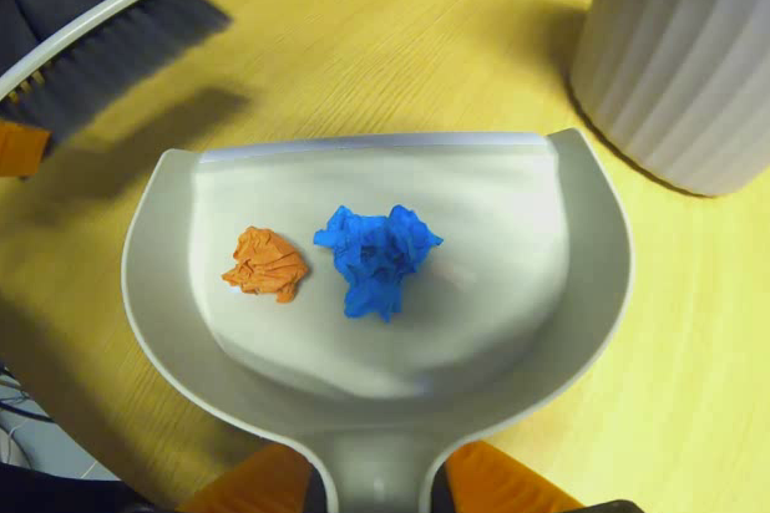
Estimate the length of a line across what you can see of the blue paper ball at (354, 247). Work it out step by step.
True span ≈ 4.4 cm
Edges: (323, 229), (407, 279)
Apparent span = √((407 − 323)² + (279 − 229)²) = 98 px
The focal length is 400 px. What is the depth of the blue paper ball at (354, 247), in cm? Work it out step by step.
Distance from the camera = focal length × true span / apparent span = 400 × 4.4 / 98 = 18.0 cm
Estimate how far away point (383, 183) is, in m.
0.18
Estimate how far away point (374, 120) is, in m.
0.23
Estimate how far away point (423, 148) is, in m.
0.18
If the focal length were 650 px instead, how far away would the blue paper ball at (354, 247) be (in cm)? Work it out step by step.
Distance from the camera = focal length × true span / apparent span = 650 × 4.4 / 98 = 29.2 cm
